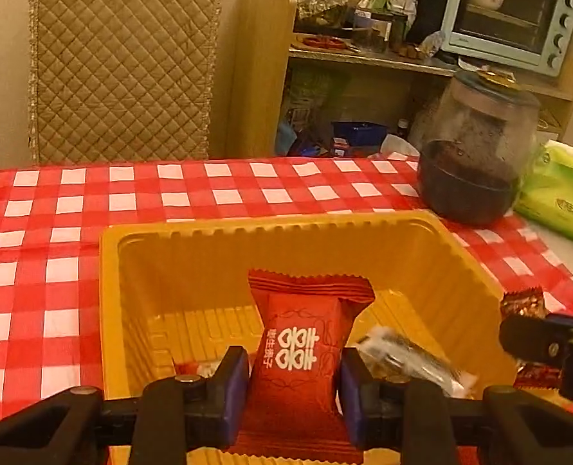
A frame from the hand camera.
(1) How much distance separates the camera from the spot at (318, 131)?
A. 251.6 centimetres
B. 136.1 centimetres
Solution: B. 136.1 centimetres
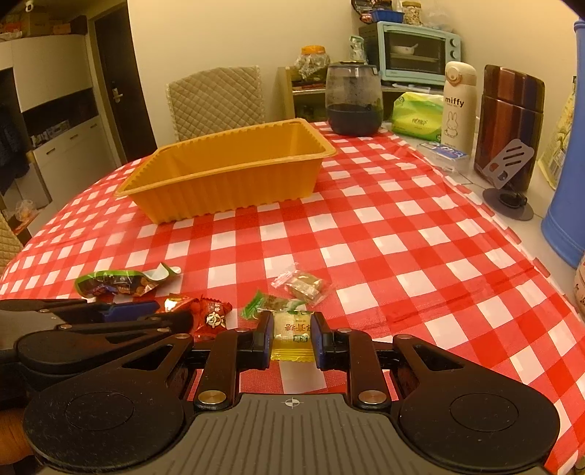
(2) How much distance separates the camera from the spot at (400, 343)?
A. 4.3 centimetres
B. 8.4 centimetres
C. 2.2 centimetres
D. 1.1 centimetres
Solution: B. 8.4 centimetres
